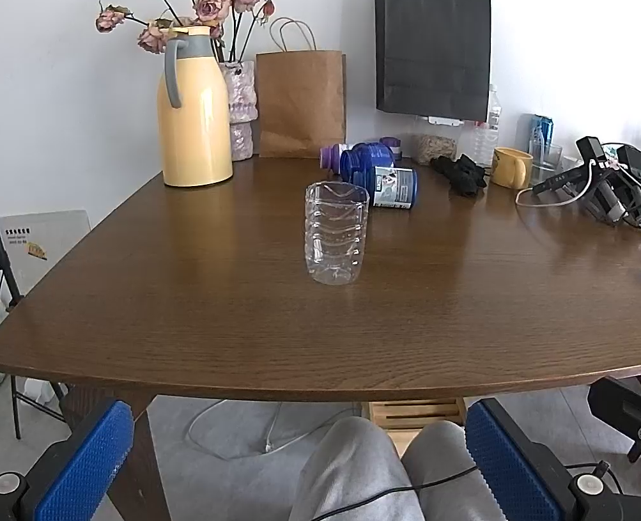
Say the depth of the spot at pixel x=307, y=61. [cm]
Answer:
Depth: 81.7 centimetres.
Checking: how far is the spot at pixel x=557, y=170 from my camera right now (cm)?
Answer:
It's 79.5 centimetres away.
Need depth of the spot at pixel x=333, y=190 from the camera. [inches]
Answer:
Roughly 15.6 inches from the viewpoint.
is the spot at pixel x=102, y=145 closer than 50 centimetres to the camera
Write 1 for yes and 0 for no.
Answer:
0
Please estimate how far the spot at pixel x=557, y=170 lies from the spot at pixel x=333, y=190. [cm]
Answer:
Roughly 69.4 centimetres in a straight line.
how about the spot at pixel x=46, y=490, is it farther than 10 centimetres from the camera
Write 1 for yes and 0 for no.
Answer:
0
